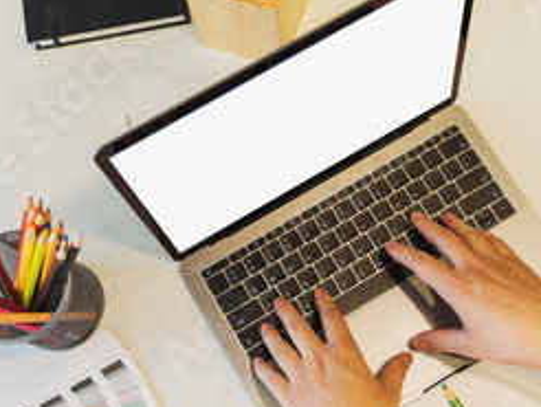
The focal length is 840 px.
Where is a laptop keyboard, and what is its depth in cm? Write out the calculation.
Position in the image: (355, 236)
Opposite edges: (223, 311), (482, 166)
Apparent size = sqrt((482 - 223)**2 + (311 - 166)**2) = 297 px
Physical size ~ 24.8 cm
Depth = focal length * physical size / apparent size = 840 * 24.8 / 297 = 70.1 cm
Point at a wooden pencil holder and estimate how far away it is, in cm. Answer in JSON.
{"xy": [254, 9], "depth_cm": 68.4}
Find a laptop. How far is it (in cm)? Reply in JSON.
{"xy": [328, 181], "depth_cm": 71.3}
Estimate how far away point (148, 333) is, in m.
0.70
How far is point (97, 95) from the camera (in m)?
0.75
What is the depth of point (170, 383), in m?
0.69
